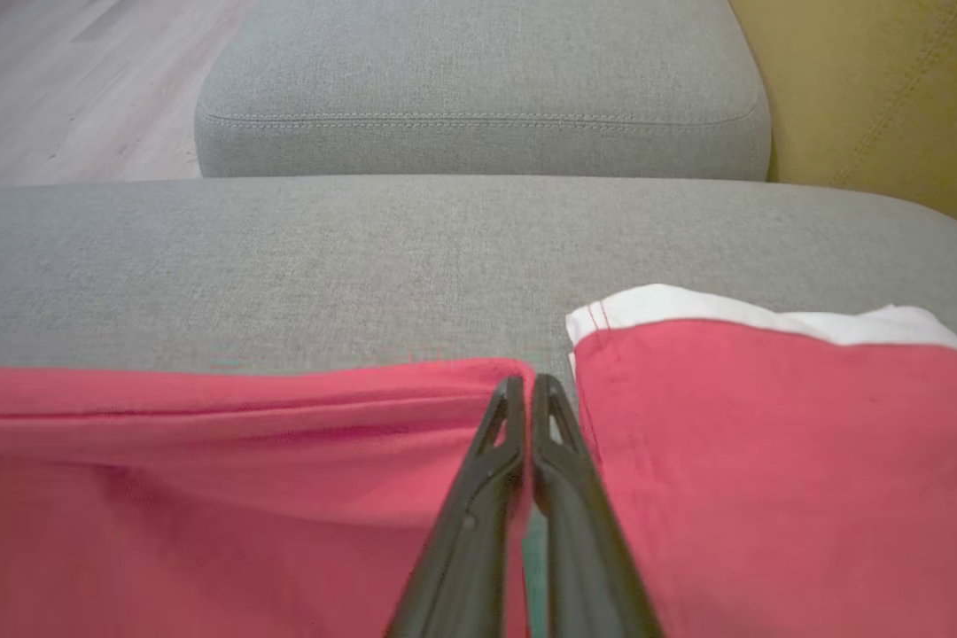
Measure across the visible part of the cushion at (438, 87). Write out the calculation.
Real size ≈ 50.4 cm
Opposite edges: (204, 86), (763, 90)
Apparent size = √((763 − 204)² + (90 − 86)²) = 559 px
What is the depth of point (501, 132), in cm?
36.2
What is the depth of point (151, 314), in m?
0.203
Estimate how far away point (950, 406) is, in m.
0.132
